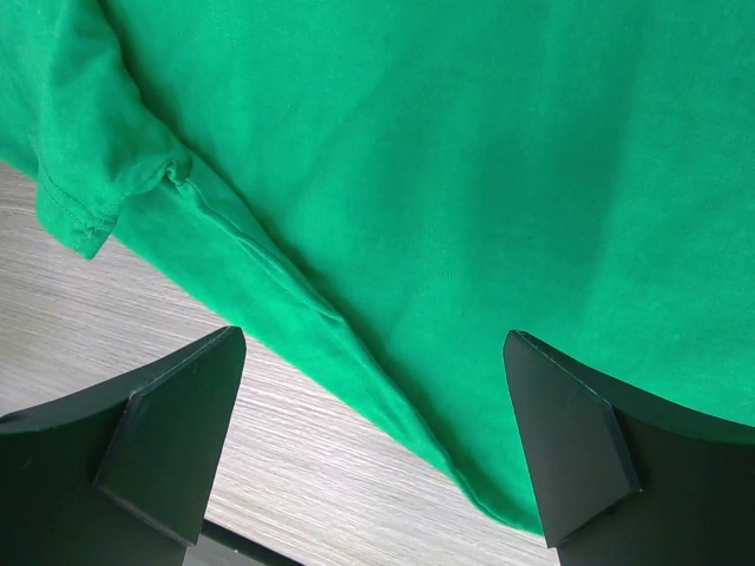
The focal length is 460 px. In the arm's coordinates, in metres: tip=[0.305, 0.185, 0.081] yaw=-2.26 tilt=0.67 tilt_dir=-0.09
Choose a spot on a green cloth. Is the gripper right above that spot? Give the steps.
Green cloth: at (448, 153)
Spot straight below the gripper: (432, 279)
Error right in the picture ~ 0.005 m
Error up in the picture ~ 0.053 m
Picture right, in the arm's axes = (cos(yaw), sin(yaw)) = (cos(-2.26), sin(-2.26)) = (-0.636, -0.772)
Picture up, in the arm's axes = (-sin(yaw), cos(yaw)) = (0.772, -0.636)
Move = error right * picture right + error up * picture up = 0.005 * (-0.636, -0.772) + 0.053 * (0.772, -0.636) = (0.038, -0.038) m
Target = tip + move = (0.305, 0.185) + (0.038, -0.038) = (0.343, 0.147) m
Length of the move = sqrt(0.038**2 + (-0.038)**2) = 0.054 m
Lined up (within 0.02 m)? 0.054 >= 0.02, so no
